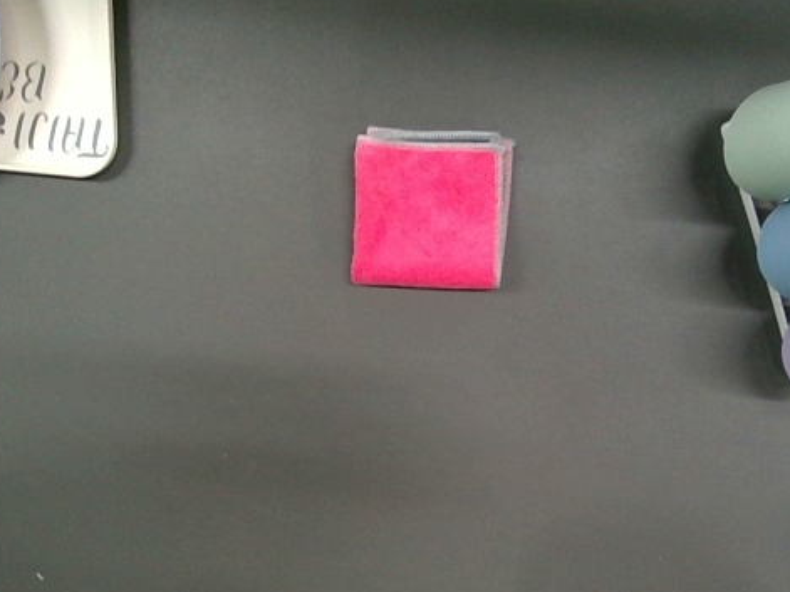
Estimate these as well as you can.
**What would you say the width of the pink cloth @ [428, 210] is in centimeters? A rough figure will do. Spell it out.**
Twelve centimetres.

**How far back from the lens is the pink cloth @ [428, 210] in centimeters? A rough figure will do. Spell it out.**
Fifty-one centimetres.

